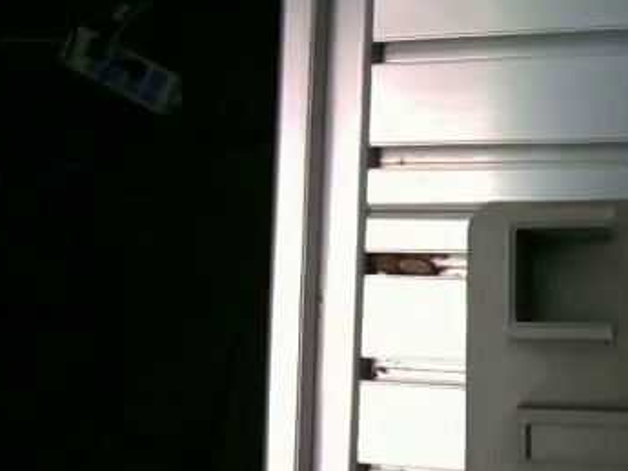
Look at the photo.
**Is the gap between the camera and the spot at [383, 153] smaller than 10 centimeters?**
No.

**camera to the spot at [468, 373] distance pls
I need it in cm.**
The depth is 24.3 centimeters.

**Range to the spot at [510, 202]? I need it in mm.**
250 millimeters or so.

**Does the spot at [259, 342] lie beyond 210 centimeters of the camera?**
No.

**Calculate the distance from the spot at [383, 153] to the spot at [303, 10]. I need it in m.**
~0.063 meters

